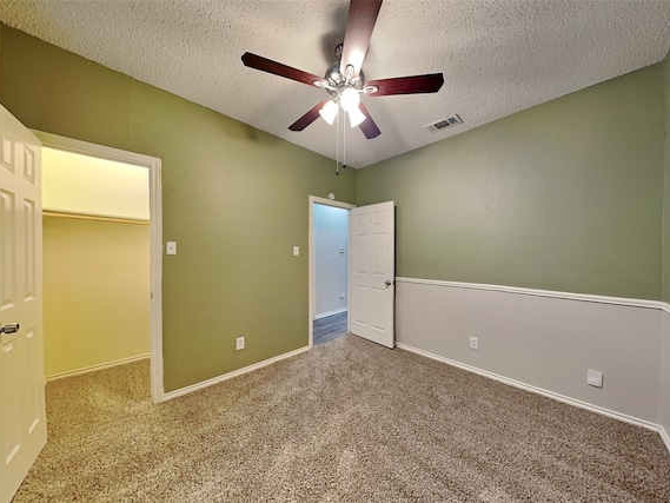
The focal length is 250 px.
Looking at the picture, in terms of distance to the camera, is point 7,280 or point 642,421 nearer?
point 7,280

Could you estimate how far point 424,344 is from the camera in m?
3.04

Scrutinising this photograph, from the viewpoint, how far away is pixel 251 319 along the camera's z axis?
2.75 m

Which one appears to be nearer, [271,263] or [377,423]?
[377,423]

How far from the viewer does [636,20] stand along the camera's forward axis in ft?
4.57

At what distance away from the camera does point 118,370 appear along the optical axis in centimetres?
272

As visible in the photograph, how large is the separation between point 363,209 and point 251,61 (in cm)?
243

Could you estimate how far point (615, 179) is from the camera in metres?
1.85

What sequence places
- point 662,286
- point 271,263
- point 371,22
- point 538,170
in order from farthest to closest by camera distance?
1. point 271,263
2. point 538,170
3. point 662,286
4. point 371,22

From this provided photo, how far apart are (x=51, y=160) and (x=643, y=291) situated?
5265 millimetres

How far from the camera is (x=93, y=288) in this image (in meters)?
2.73

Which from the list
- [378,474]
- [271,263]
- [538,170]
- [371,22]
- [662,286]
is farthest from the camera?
[271,263]

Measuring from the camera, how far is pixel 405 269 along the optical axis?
3277 millimetres

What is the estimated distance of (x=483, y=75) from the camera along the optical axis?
188cm

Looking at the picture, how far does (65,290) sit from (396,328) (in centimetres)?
364

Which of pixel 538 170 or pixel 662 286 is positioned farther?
pixel 538 170

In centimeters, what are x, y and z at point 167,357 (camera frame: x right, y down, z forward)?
(-143, 91, 222)

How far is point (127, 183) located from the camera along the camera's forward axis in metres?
2.93

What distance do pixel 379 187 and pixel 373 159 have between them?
1.32ft

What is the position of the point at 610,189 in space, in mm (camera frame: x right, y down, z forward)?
(2165, -491, 1871)

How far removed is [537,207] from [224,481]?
309 centimetres

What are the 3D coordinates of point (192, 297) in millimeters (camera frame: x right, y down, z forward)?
(-1301, 421, 2362)

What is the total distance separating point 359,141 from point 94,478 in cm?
345
